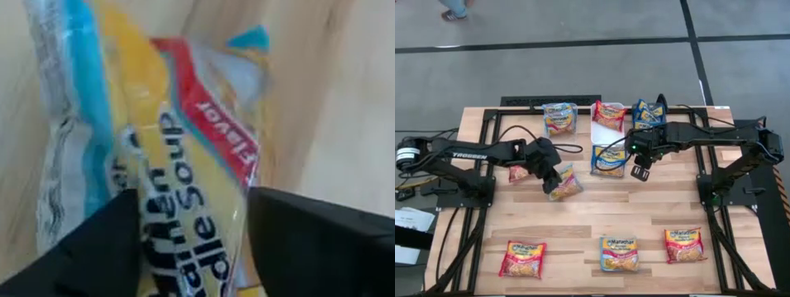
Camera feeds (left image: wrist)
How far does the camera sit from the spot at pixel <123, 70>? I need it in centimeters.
Roughly 10.5 centimeters from the viewpoint.
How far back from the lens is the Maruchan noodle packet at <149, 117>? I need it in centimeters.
Around 10.4 centimeters.
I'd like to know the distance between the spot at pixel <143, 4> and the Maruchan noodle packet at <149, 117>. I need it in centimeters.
~9.3 centimeters
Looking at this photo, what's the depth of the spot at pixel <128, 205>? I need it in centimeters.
The camera is 9.3 centimeters from the spot at pixel <128, 205>.
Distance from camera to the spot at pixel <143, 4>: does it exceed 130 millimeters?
yes
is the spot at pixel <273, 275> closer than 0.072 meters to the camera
no
